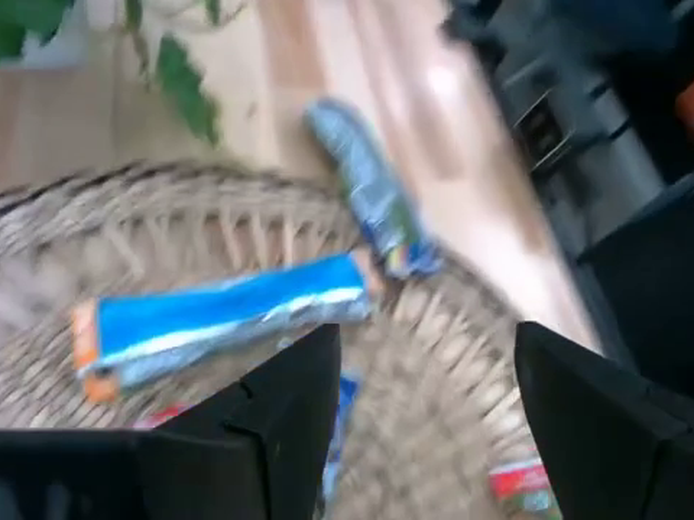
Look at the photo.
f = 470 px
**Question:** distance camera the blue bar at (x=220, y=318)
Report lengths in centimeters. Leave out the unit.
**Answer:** 21.3

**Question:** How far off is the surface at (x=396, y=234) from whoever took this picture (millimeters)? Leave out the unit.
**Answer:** 261

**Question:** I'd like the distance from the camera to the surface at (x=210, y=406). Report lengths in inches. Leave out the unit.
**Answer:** 2.7

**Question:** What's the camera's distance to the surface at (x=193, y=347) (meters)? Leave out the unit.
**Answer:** 0.209

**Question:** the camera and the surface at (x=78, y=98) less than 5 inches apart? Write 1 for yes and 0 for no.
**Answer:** 0

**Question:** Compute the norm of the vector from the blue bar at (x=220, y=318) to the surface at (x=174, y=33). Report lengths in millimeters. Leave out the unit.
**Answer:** 207

